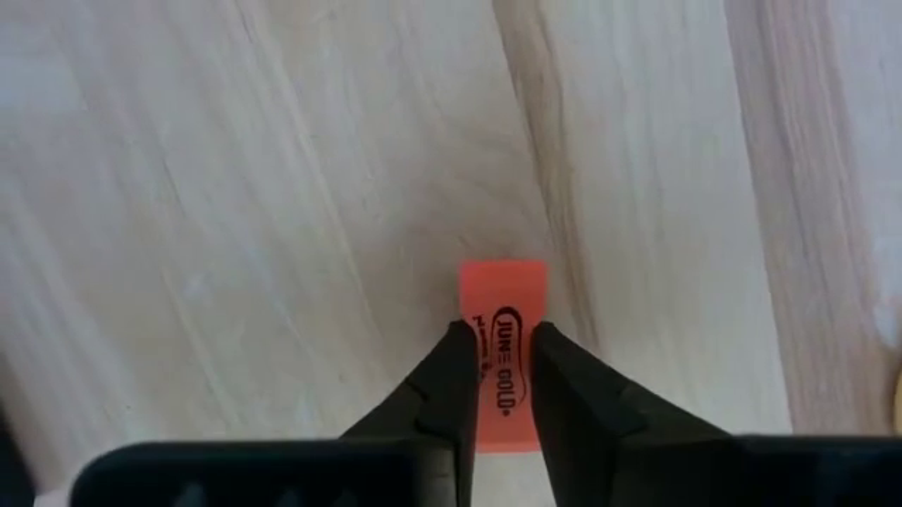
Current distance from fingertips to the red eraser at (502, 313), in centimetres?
around 1.1 cm
